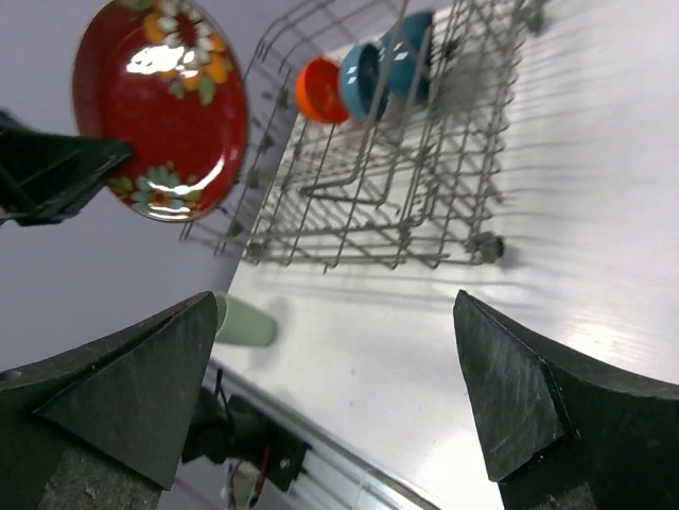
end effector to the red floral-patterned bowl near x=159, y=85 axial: 20.1 centimeters
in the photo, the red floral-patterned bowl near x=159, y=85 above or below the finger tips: above
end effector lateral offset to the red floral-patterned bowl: left by 13.2 centimeters
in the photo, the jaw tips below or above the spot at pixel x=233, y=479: above
